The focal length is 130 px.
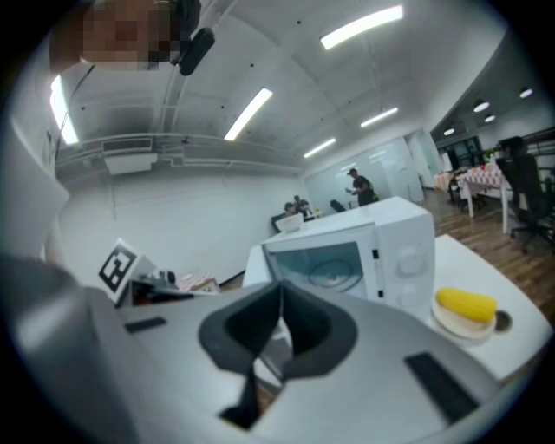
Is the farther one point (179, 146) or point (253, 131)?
point (253, 131)

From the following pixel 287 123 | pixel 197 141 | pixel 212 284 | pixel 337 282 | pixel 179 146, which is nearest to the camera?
pixel 337 282

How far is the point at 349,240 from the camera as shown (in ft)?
0.841

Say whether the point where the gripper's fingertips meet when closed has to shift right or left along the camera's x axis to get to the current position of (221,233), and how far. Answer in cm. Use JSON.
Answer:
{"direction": "left", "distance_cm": 141.4}

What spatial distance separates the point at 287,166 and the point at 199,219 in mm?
3562

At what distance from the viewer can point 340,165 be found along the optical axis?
190.22 inches

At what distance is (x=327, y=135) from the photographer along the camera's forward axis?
4.672 metres

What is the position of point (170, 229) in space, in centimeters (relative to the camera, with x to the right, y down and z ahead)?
(-224.8, 23.0, 220.0)

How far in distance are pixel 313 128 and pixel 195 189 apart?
14.461 feet

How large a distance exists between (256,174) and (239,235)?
216.2 cm

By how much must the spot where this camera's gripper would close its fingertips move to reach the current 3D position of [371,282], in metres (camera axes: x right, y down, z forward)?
(0.210, 0.090, 0.133)

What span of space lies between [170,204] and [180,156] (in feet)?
3.354

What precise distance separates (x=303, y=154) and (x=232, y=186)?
9.892 feet

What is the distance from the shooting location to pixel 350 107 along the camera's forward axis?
10.407ft

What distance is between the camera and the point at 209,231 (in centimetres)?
278.6

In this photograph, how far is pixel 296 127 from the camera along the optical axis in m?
3.981

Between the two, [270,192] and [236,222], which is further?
[270,192]

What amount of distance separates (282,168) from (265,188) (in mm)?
1131

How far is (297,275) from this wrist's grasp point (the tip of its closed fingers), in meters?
0.463

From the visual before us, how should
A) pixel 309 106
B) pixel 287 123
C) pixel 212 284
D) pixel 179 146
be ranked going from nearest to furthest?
pixel 212 284 → pixel 179 146 → pixel 309 106 → pixel 287 123

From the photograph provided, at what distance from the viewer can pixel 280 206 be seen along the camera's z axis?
4691mm

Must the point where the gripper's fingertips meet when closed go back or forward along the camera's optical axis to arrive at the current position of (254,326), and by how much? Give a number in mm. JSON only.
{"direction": "back", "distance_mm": 33}

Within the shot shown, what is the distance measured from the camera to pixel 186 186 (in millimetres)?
2628

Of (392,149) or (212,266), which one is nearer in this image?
(212,266)

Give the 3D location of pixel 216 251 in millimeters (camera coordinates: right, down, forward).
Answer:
(-1479, 760, 2786)

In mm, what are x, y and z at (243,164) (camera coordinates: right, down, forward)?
(-1099, -1588, 3614)

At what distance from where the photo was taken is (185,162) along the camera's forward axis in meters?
2.296
